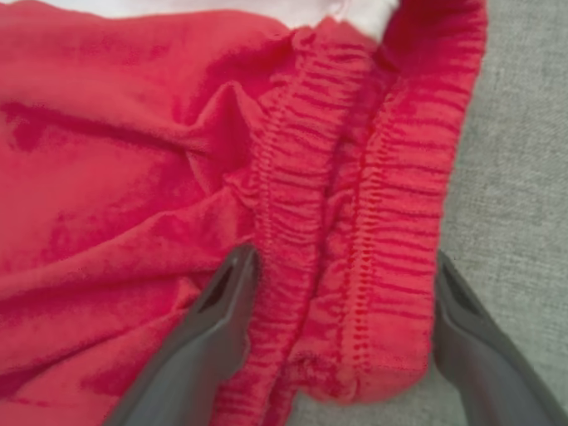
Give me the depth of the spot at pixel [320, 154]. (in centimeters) 9.0
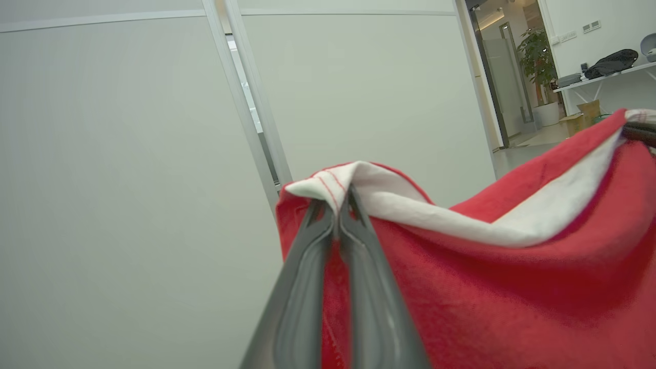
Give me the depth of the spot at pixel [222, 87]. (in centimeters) 65.3
